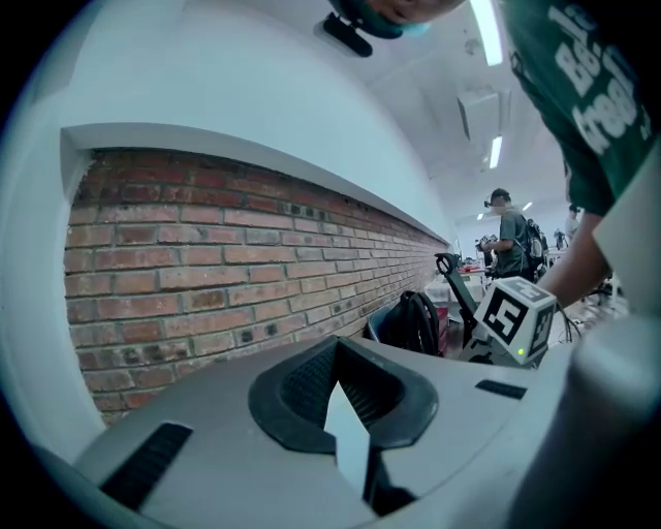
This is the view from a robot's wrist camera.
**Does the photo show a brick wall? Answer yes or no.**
Yes

